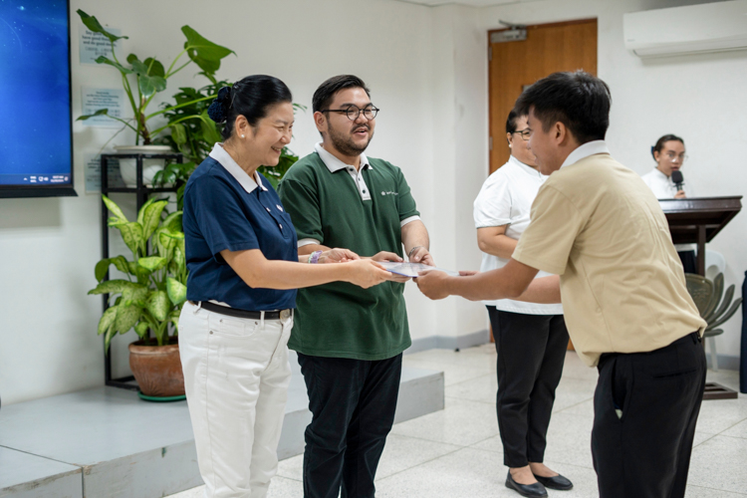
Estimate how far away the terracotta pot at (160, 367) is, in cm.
376.4
